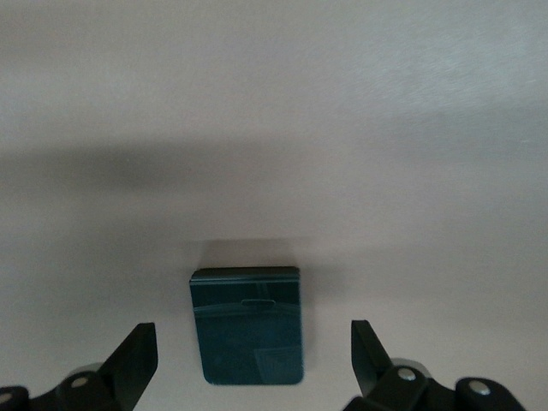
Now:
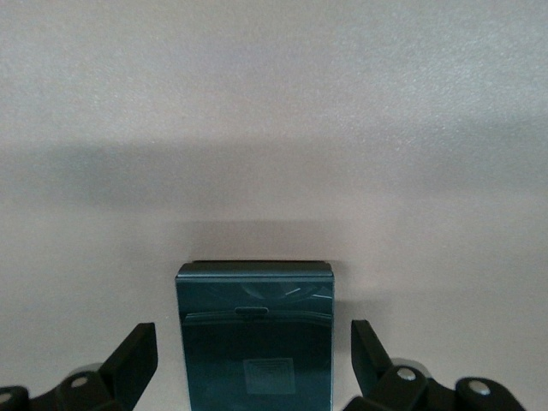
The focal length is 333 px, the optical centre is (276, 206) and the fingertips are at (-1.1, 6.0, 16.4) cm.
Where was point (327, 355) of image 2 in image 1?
[298, 333]
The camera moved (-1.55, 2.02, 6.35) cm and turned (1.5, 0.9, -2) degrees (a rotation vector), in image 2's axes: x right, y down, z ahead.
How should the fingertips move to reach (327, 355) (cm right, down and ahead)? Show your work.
Match in image 1: (298, 333)
Lens distortion: small
With the camera's turn undone = (298, 333) rotated by (-1.5, -0.9, 2) degrees = (288, 344)
Shift in x = 288 - 327 = -39 px
Pixels from centre = 288 - 276 = 12 px
Depth = (focal length * move right - pixels from centre * move ahead) / shift = (333 * (-1.55) - 12 * 6.35) / (-39) = (-516.15 - 76.2) / (-39) = -592.35 / (-39) = 15.2 cm
Right of the camera = (x - centre x) * depth / focal length = (327 - 276) * 15.2 / 333 = 2.3 cm
Down from the camera = (y - centre y) * depth / focal length = (355 - 206) * 15.2 / 333 = 6.8 cm
From the fingertips = (right, down, depth) - fingertips = (2.3, 6.8, 15.2) - (-1.1, 6.0, 16.4) = (3.4, 0.8, -1.2) cm
If I closed now, would that point be between the fingertips? maybe
